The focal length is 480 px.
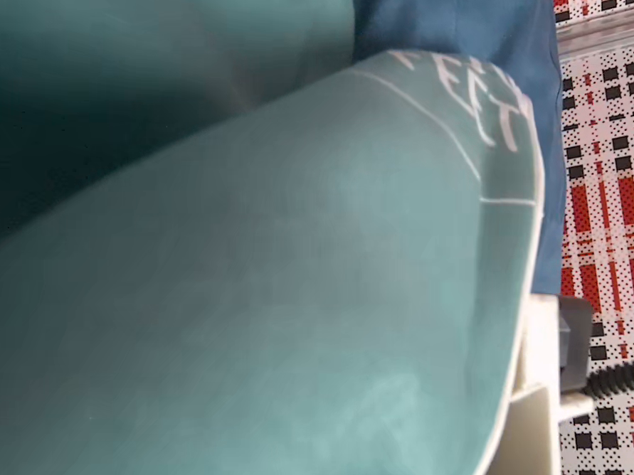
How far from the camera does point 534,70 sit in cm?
22.0

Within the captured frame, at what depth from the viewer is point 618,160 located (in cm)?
62.1

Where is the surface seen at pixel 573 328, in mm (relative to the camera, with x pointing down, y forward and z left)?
(26, 132, -79)

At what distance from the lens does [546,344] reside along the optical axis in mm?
125

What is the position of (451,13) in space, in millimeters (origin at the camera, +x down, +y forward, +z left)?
(-79, 179, -52)

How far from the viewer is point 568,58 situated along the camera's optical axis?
27.21 inches

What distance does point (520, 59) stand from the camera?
0.209 metres

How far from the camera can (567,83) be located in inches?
27.05

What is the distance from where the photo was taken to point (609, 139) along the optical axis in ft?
2.079

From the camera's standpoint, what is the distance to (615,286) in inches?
23.19

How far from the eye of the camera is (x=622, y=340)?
0.570m
